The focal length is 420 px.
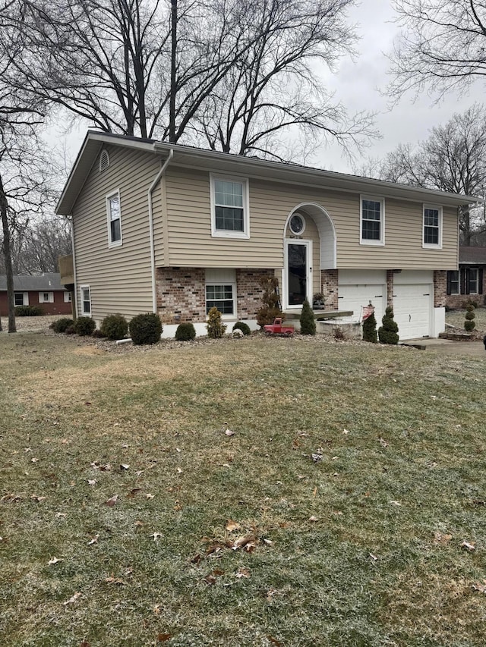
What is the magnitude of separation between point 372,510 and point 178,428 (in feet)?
7.69

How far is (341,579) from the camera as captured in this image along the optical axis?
240 cm

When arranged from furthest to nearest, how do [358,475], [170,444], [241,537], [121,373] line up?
[121,373]
[170,444]
[358,475]
[241,537]

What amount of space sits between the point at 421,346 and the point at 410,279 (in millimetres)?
4993

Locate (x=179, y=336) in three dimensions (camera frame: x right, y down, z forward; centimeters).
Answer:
(-163, 33, 1078)

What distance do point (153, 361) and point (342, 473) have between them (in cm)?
486

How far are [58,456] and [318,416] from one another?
2871mm

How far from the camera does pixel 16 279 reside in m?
35.2

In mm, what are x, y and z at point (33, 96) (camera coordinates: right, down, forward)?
(-7604, -8253, 15234)

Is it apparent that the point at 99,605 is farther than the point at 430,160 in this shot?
No

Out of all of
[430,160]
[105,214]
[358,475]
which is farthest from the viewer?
[430,160]

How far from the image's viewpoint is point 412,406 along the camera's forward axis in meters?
5.41

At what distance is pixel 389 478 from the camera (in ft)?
12.0

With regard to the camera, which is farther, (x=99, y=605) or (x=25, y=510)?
(x=25, y=510)

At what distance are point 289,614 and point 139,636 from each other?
75 cm

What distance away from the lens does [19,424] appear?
4.96 m

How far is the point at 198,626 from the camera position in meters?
2.08

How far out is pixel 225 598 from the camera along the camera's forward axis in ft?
7.45

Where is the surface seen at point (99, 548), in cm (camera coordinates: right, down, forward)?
(-93, 146, 272)

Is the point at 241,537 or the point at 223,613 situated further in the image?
the point at 241,537

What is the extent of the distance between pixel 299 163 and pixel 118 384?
69.6ft

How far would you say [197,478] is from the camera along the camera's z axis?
366cm

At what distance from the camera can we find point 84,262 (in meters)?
16.8
